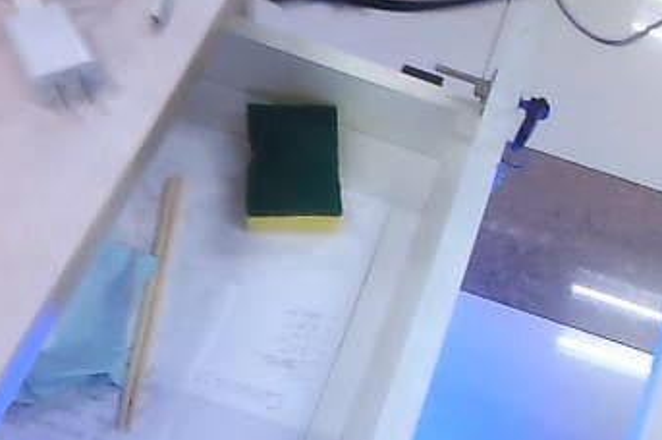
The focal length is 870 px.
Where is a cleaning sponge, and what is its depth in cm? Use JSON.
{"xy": [296, 165], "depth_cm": 67.2}
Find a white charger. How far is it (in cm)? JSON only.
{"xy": [56, 53], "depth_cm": 47.8}
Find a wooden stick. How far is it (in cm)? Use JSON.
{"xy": [153, 298], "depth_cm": 61.9}
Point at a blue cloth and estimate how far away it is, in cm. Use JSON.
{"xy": [95, 323], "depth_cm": 58.2}
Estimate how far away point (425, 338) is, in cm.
49.0
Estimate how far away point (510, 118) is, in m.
0.58
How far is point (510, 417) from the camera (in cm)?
124.8
